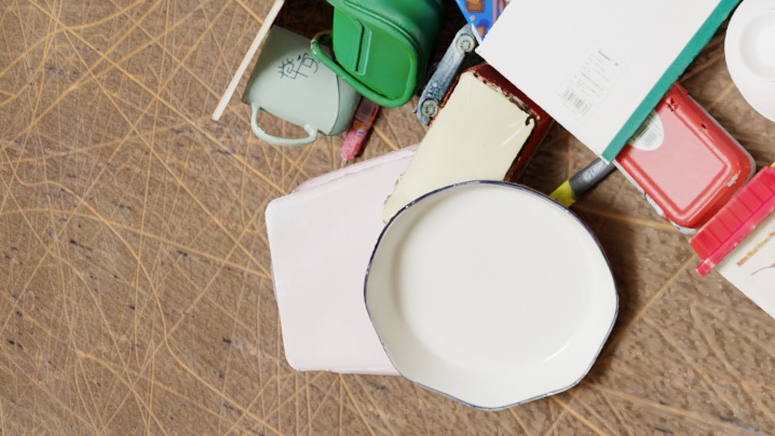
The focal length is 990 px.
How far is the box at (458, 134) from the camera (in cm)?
86.2
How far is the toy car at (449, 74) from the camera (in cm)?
90.1
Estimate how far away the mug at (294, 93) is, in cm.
98.1
